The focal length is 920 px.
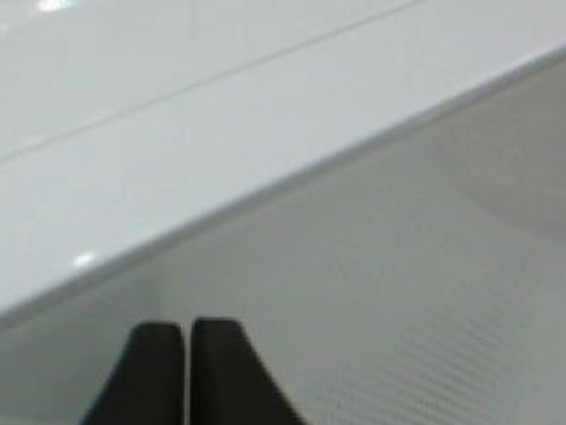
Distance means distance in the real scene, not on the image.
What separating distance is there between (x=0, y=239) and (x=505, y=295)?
102mm

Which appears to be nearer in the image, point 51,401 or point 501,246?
point 51,401

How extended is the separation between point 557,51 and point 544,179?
0.025 metres

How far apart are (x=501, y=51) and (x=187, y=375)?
83 mm

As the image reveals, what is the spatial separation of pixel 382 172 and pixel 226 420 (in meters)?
0.058

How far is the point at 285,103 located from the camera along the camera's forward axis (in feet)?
0.469

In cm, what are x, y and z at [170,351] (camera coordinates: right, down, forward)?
(-1.3, 1.6, 10.7)

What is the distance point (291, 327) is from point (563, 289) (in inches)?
3.10

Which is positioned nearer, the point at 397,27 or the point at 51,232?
the point at 51,232

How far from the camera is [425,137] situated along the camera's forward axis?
14.4cm

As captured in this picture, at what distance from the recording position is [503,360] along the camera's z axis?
0.190 m

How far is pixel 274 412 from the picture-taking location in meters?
0.095

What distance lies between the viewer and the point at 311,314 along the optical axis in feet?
0.464

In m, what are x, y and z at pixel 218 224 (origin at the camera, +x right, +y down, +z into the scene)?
(-0.008, 0.002, 0.121)

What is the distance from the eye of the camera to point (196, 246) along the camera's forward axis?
4.71 inches

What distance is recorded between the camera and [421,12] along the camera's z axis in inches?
6.78

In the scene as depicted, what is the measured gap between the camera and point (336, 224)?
0.450ft

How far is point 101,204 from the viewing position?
12.0cm

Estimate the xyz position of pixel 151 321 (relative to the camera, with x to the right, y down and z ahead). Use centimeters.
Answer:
(-1.7, 1.4, 11.6)

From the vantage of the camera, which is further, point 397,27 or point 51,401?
point 397,27
